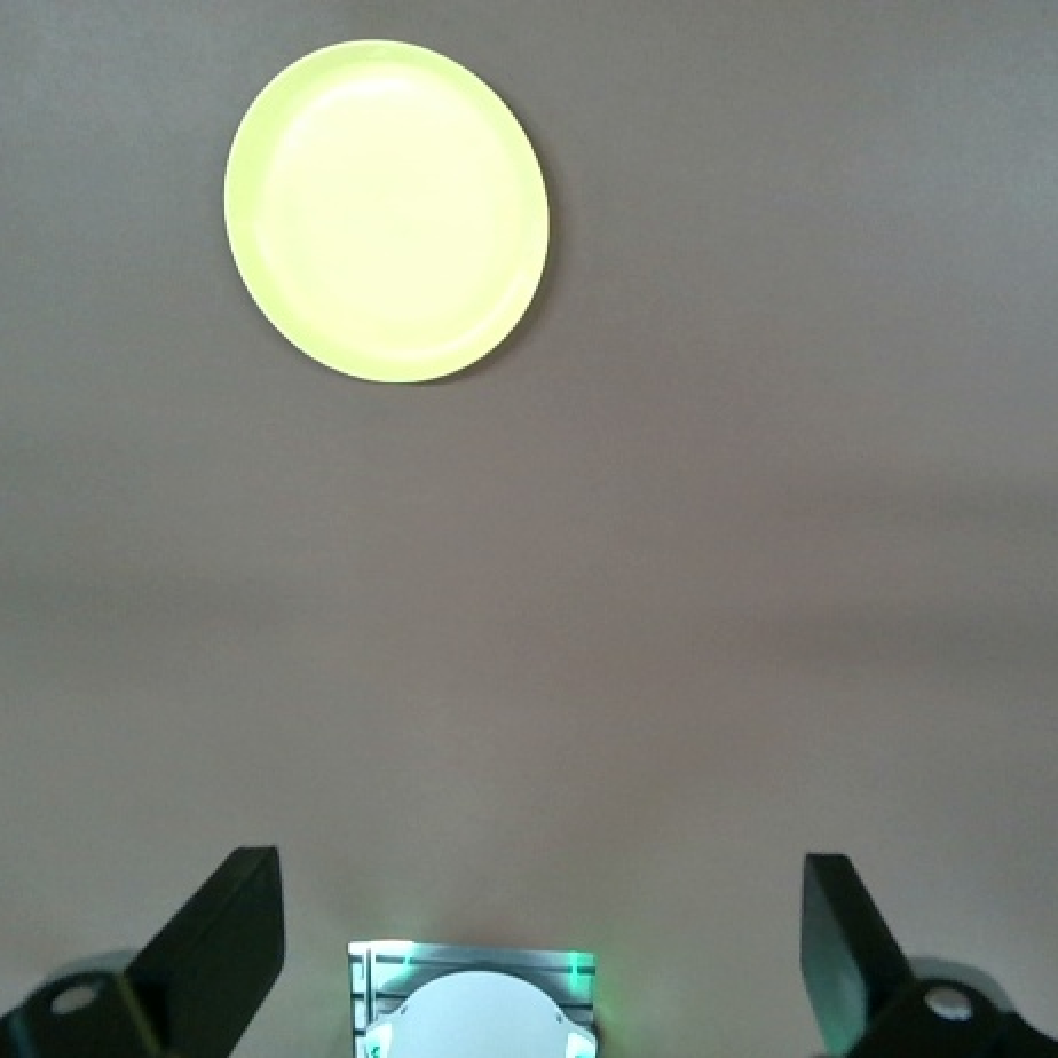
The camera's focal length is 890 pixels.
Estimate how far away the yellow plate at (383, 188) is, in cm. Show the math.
Actual size ≈ 18.7 cm
Opposite edges: (225, 211), (546, 211)
Apparent size = 546 - 225 = 321 px
Distance from the camera = focal length * actual size / apparent size = 890 * 18.7 / 321 = 51.8 cm
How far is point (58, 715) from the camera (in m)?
0.63
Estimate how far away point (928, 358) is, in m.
0.55
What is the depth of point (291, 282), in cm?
53.3
